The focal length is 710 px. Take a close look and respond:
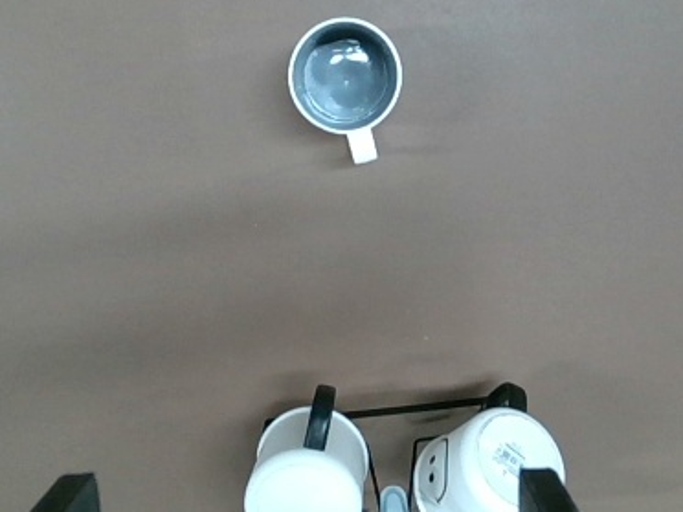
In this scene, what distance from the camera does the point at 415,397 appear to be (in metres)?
0.67

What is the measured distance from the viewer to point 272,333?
2.145ft

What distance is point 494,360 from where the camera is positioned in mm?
653

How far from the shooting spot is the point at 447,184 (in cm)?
61.7

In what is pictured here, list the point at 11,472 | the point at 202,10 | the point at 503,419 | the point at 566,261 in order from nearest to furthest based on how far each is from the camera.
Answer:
the point at 503,419, the point at 202,10, the point at 566,261, the point at 11,472

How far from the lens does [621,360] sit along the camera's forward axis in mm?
650

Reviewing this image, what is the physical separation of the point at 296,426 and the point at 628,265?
0.32 m

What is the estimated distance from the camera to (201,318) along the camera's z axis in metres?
0.65

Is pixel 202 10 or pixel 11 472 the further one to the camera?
pixel 11 472

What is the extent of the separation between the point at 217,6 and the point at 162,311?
10.75 inches

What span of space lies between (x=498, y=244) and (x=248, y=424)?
0.937 ft

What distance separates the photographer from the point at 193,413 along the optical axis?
2.215 feet

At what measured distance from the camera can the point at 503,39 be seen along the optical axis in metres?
0.58

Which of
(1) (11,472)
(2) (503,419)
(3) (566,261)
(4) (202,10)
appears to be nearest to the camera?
(2) (503,419)

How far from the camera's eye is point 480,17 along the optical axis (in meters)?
0.58

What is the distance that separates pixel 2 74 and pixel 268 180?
244 mm

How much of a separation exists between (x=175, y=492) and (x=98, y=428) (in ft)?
0.32

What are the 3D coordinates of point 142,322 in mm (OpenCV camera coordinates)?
(-181, 60, 655)

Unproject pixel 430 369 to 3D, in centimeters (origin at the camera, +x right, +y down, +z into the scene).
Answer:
(8.2, 10.4, 65.8)

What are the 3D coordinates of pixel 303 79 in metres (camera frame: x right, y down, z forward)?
(-0.030, -0.141, 0.565)

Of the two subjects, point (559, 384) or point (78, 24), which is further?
point (559, 384)

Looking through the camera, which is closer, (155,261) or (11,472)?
(155,261)
